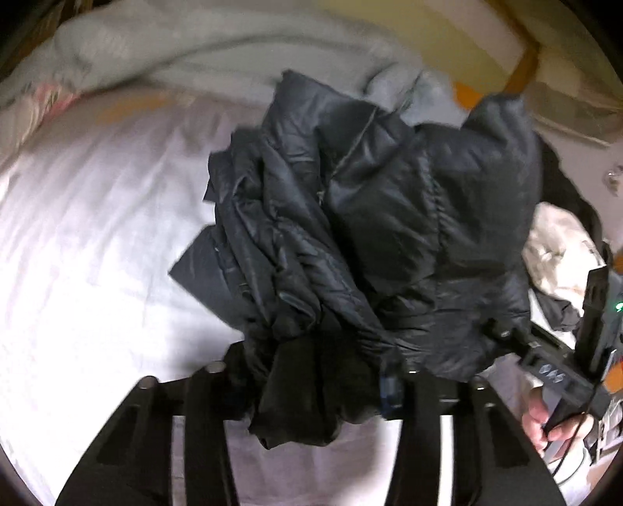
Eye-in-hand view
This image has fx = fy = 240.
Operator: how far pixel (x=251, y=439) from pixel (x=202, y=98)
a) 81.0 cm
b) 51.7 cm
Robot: b) 51.7 cm
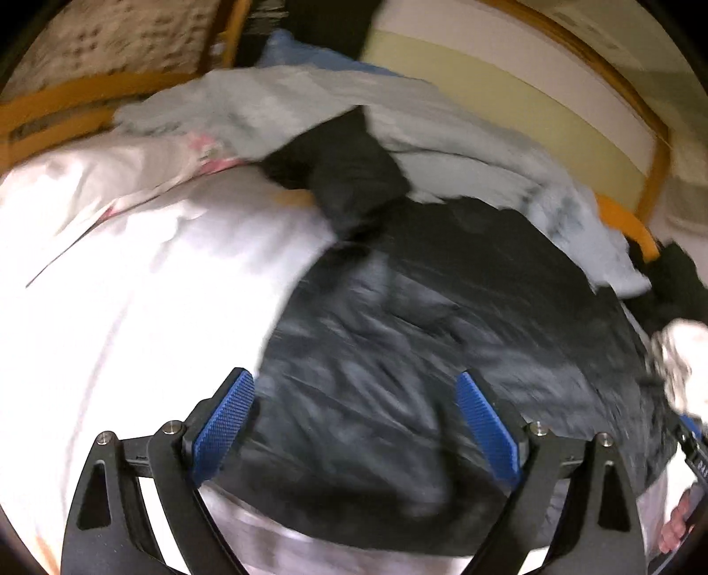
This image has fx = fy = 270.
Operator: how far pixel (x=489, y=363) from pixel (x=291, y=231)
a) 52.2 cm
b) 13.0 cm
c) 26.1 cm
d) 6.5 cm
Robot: c) 26.1 cm
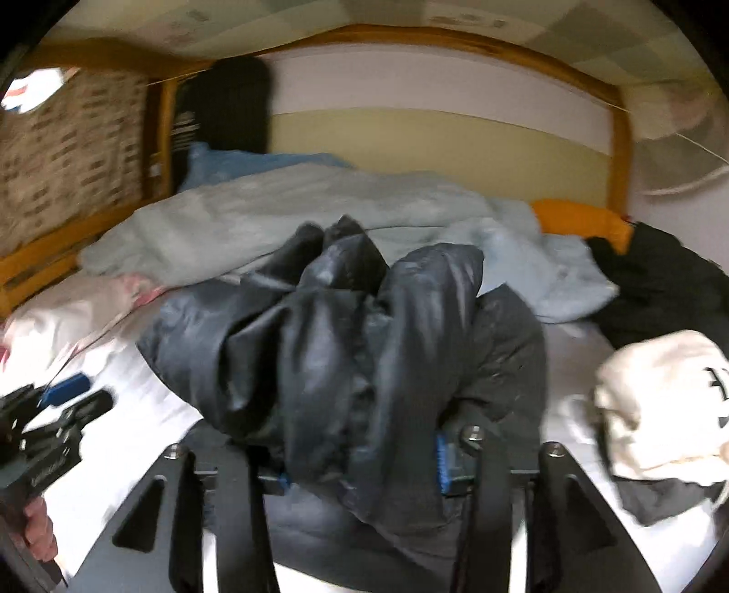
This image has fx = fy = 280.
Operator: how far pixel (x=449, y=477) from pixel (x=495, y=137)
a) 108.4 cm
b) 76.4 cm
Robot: a) 108.4 cm
